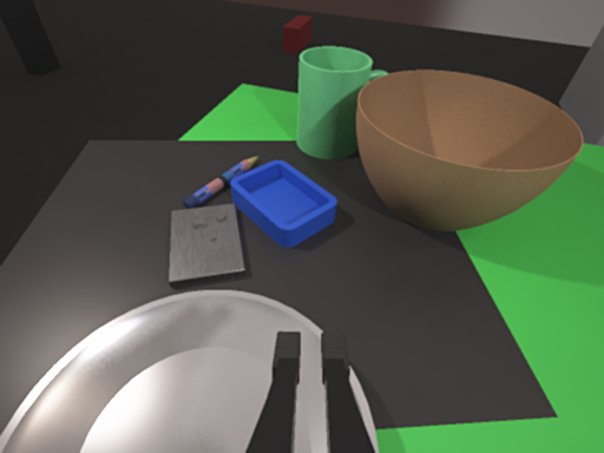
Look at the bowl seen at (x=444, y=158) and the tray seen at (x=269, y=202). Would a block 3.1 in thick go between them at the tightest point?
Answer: No.
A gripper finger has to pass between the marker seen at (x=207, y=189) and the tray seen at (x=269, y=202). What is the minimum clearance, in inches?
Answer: 0.6 in.
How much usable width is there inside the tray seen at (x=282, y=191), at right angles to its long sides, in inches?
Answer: 2.1 in.
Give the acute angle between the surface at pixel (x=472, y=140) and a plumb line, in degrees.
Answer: 27 deg.
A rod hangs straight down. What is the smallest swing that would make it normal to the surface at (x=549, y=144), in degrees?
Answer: 79 deg.
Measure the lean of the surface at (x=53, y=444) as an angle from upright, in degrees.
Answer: 59 deg.
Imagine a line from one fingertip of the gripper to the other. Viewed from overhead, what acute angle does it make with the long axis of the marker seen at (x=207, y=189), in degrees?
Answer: 57 deg.
